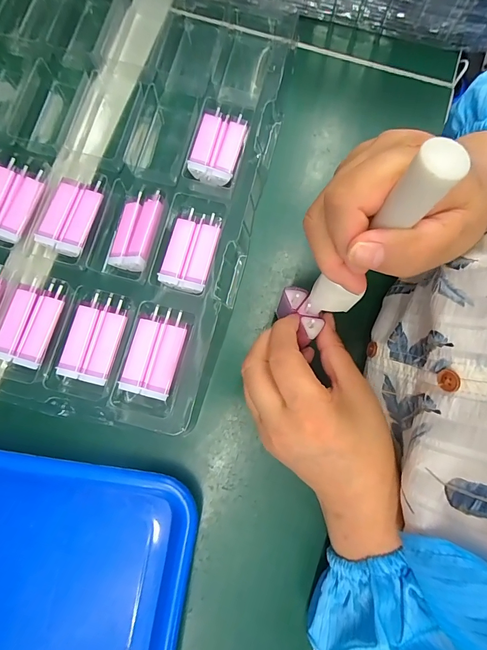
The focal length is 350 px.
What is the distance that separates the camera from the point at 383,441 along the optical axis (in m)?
0.222

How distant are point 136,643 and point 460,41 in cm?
60.0

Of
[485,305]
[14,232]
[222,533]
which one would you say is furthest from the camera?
[14,232]

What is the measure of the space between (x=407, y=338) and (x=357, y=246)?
11.2cm

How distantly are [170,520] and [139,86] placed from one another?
379mm

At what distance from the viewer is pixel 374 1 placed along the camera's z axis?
1.107ft

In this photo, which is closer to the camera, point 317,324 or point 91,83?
point 317,324

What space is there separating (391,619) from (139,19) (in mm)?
545

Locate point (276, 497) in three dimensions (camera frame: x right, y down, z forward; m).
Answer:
(0.026, 0.135, 0.278)

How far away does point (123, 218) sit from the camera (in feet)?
1.016

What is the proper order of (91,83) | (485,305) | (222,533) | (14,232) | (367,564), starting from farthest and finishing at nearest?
(91,83) → (14,232) → (222,533) → (367,564) → (485,305)

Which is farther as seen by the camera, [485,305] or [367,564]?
[367,564]

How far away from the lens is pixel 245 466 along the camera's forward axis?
0.920ft

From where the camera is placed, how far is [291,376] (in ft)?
0.675

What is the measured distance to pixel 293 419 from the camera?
0.205m

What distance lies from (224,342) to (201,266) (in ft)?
0.219

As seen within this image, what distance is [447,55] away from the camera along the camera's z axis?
0.369m

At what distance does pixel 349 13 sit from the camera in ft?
1.159

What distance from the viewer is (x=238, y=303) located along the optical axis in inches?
11.98

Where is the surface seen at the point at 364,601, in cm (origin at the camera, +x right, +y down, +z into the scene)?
(7.5, 17.1, 21.9)

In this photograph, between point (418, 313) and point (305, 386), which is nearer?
point (305, 386)

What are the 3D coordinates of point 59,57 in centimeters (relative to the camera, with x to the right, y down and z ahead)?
(-17.7, -25.7, 34.0)

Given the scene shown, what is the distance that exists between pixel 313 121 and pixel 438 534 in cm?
47.0
